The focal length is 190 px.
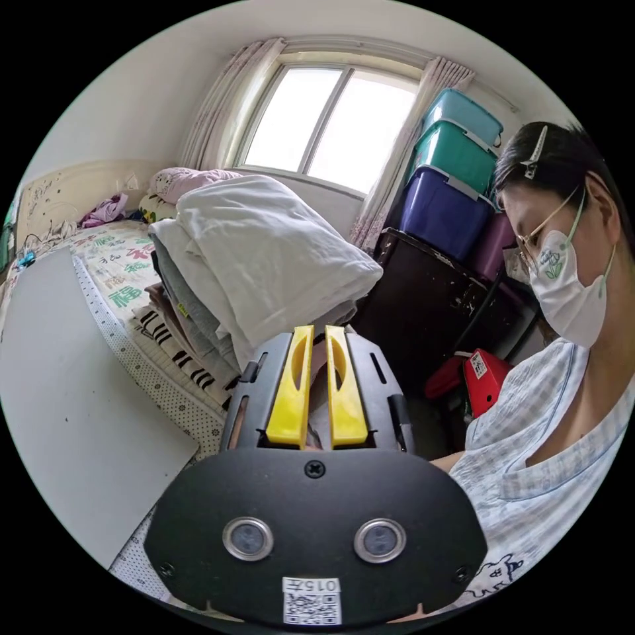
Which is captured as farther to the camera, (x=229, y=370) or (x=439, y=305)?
(x=439, y=305)

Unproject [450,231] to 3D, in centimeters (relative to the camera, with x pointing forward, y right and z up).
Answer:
(66.5, 60.5, 42.3)

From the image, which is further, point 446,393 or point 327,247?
point 446,393

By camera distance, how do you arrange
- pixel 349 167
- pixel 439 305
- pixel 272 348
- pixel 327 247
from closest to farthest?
pixel 272 348
pixel 327 247
pixel 439 305
pixel 349 167

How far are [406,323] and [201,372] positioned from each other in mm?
905

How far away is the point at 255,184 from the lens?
334 mm

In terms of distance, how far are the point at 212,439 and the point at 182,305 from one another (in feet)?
0.70

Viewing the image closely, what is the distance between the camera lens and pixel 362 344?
10.3 centimetres

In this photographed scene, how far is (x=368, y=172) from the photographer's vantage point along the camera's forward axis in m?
1.22

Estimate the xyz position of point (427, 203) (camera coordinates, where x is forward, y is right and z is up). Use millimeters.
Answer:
(650, 490, 544)

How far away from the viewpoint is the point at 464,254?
27.07 inches

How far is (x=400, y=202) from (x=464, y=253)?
527mm

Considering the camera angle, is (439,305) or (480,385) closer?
(480,385)

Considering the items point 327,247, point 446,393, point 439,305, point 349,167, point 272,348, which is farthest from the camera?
point 349,167

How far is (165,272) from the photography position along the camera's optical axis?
260 mm

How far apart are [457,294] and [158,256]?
109.2 cm

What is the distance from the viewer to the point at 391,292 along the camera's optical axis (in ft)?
2.78

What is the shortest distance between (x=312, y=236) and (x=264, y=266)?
0.371 feet

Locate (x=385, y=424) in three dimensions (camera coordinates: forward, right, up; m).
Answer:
(0.063, 0.026, -0.039)

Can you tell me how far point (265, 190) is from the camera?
342 mm

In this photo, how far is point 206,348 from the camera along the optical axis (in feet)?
0.83

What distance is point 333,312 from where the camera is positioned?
315mm

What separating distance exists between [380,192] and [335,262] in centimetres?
107.7
